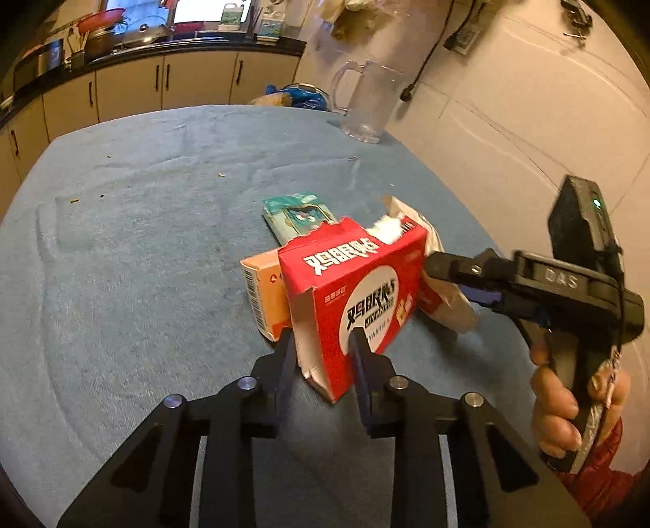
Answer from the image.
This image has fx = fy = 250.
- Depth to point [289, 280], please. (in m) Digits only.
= 0.11
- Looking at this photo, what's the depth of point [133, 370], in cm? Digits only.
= 11
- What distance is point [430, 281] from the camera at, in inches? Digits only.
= 7
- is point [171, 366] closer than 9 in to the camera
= yes
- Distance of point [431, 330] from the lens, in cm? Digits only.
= 20
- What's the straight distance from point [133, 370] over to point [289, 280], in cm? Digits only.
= 11
